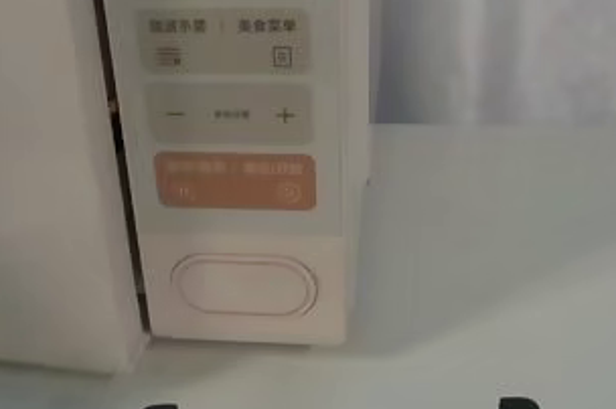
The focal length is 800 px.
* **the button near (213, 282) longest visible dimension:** 2.2 inches
